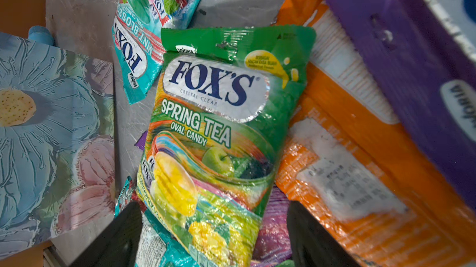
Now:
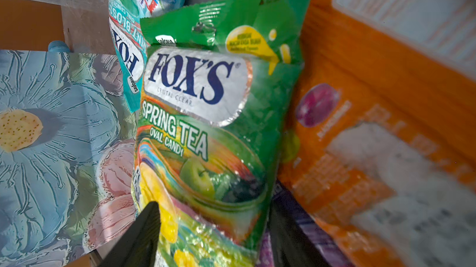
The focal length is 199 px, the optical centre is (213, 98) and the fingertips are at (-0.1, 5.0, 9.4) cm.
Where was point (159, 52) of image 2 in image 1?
[179, 59]
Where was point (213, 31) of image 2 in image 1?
[235, 50]
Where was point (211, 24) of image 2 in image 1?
[234, 44]
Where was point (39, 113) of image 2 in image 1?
[34, 97]
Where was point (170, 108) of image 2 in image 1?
[194, 106]
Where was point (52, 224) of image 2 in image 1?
[27, 202]
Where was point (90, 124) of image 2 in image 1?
[75, 115]
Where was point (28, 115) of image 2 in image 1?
[25, 96]
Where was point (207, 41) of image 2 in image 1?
[228, 56]
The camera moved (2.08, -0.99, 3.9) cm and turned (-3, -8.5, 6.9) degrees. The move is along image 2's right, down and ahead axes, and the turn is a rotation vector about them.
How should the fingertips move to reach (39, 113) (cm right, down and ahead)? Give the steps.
Match in image 1: (34, 97)
Lens distortion: small
With the camera's turn undone = (34, 97) rotated by (3, 8.5, -6.9) degrees = (82, 105)
Shift in x = 82 - 39 = 43 px
Pixels from centre = 82 - 213 = -131 px
Depth = (focal length * move right - pixels from centre * move ahead) / shift = (199 * 2.08 - (-131) * 3.9) / 43 = (413.92 - (-510.9)) / 43 = 924.82 / 43 = 21.5 cm
Right of the camera = (x - centre x) * depth / focal length = (39 - 213) * 21.5 / 199 = -18.8 cm
Down from the camera = (y - centre y) * depth / focal length = (113 - 98) * 21.5 / 199 = 1.6 cm
Offset = (right, down, depth) - fingertips = (-18.8, 1.6, 21.5) - (-0.1, 5.0, 9.4) = (-18.7, -3.4, 12.1) cm
If I closed now, would that point be between the fingertips? no
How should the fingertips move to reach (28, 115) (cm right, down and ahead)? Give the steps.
Match in image 1: (25, 96)
Lens distortion: small
With the camera's turn undone = (25, 96) rotated by (3, 8.5, -6.9) degrees = (75, 105)
Shift in x = 75 - 28 = 47 px
Pixels from centre = 75 - 213 = -138 px
Depth = (focal length * move right - pixels from centre * move ahead) / shift = (199 * 2.08 - (-138) * 3.9) / 47 = (413.92 - (-538.2)) / 47 = 952.12 / 47 = 20.3 cm
Right of the camera = (x - centre x) * depth / focal length = (28 - 213) * 20.3 / 199 = -18.9 cm
Down from the camera = (y - centre y) * depth / focal length = (115 - 98) * 20.3 / 199 = 1.7 cm
Offset = (right, down, depth) - fingertips = (-18.9, 1.7, 20.3) - (-0.1, 5.0, 9.4) = (-18.8, -3.3, 10.9) cm
If I closed now, would that point be between the fingertips? no
